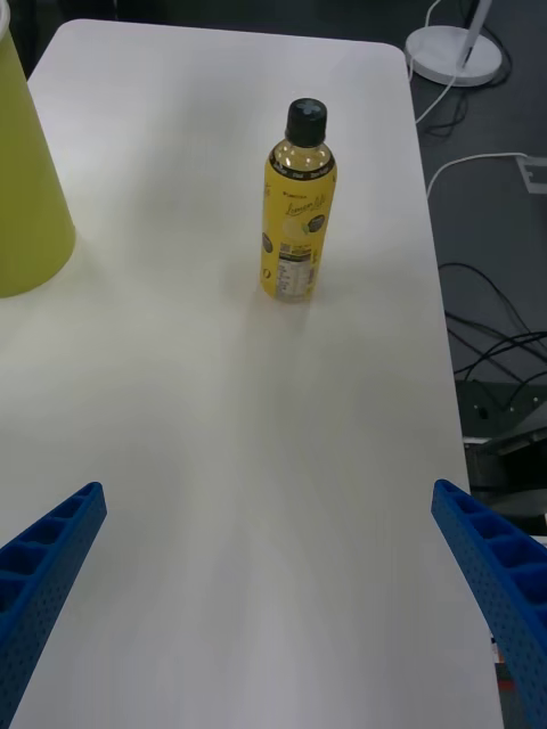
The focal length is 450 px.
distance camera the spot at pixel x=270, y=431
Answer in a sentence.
The distance from the camera to the spot at pixel x=270, y=431 is 41.5cm.
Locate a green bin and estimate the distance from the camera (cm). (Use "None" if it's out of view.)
x=23, y=195, 41.2cm
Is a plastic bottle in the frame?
yes
